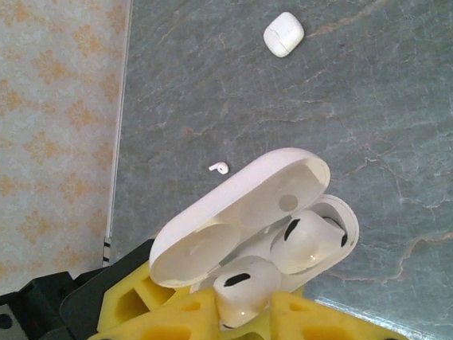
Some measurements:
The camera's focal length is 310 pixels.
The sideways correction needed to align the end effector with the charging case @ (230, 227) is 5 mm left.
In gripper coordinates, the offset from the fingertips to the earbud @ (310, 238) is 17 mm right, 22 mm up and 3 mm forward.
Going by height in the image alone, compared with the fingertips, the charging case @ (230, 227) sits higher.
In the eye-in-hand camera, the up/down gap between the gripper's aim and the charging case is 24 mm up.
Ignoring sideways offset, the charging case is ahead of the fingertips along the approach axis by 7 mm.
